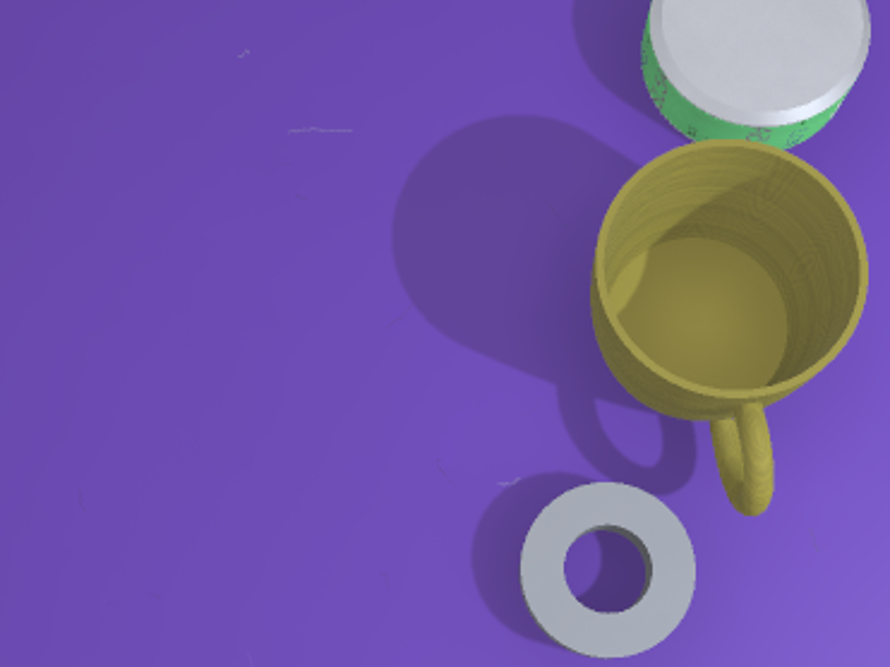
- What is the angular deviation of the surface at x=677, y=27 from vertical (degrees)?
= 90
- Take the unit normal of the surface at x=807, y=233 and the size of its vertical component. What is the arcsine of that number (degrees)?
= 4
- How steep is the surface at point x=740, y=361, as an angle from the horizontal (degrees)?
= 0
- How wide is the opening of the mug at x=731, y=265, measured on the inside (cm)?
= 8.5
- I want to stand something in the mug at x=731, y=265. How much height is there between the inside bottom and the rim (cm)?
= 7.2
